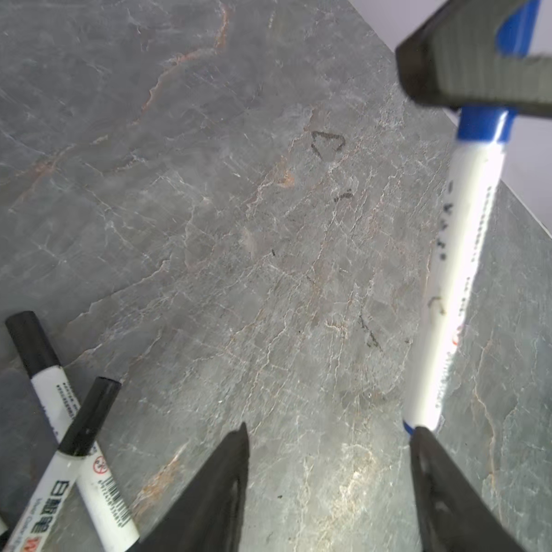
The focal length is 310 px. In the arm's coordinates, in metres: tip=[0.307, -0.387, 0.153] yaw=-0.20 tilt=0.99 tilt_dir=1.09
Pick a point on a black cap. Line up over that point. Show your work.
Black cap: at (37, 353)
Spot straight below the gripper: (239, 446)
Error right in the image: about -0.117 m
Error up in the image: about 0.043 m
Image right, in the arm's axes = (cos(yaw), sin(yaw)) = (cos(-0.20), sin(-0.20)) = (0.980, -0.199)
Image up, in the arm's axes = (-sin(yaw), cos(yaw)) = (0.199, 0.980)
Move = error right * image right + error up * image up = -0.117 * (0.980, -0.199) + 0.043 * (0.199, 0.980) = (-0.106, 0.065) m
Goal = tip + move = (0.307, -0.387) + (-0.106, 0.065) = (0.201, -0.322) m
Distance to move = sqrt((-0.106)^2 + 0.065^2) = 0.124 m
Lined up already (within 0.02 m)? 0.124 >= 0.02, so no
